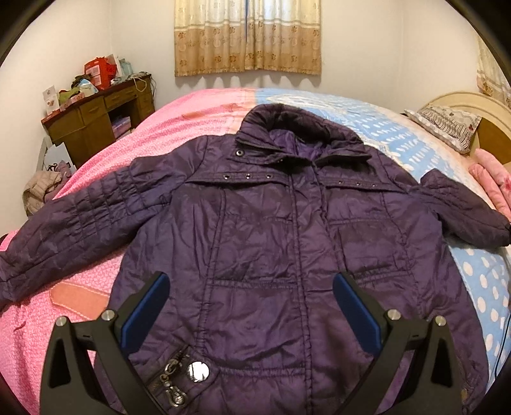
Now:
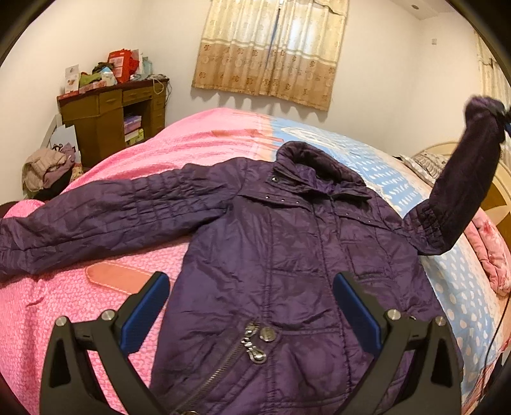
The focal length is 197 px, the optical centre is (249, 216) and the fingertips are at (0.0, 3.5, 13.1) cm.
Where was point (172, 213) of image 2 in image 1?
[111, 220]
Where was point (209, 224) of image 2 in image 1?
[142, 227]
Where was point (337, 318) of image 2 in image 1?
[304, 353]
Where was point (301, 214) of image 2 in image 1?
[272, 192]
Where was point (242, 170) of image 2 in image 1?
[201, 150]
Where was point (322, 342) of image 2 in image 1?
[275, 389]
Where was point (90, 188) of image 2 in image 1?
[43, 210]
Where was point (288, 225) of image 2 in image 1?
[249, 210]
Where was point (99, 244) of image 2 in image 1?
[53, 265]
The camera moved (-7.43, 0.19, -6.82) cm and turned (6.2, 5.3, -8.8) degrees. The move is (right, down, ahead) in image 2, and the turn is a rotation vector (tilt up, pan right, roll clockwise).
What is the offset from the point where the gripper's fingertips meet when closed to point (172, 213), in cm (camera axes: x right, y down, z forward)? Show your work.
In image 1: (111, 220)
Lens distortion: too large to triangulate
Depth by eye ≈ 23.3 cm
Right of the camera ≈ -9.5 cm
Down from the camera ≈ -0.4 cm
From the fingertips = (right, down, depth) - fingertips = (-9.5, -0.4, 23.3) - (0.0, 3.5, 13.1) = (-9.5, -3.9, 10.2) cm
Between the fingers? no
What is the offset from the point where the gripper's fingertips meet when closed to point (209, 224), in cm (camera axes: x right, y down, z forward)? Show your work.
In image 1: (142, 227)
Lens distortion: too large to triangulate
Depth by eye ≈ 22.8 cm
Right of the camera = (x - centre x) * depth / focal length = (209 - 249) * 22.8 / 197 = -4.6 cm
Down from the camera = (y - centre y) * depth / focal length = (224 - 216) * 22.8 / 197 = 0.9 cm
From the fingertips = (right, down, depth) - fingertips = (-4.6, 0.9, 22.8) - (0.0, 3.5, 13.1) = (-4.6, -2.6, 9.7) cm
Between the fingers? no
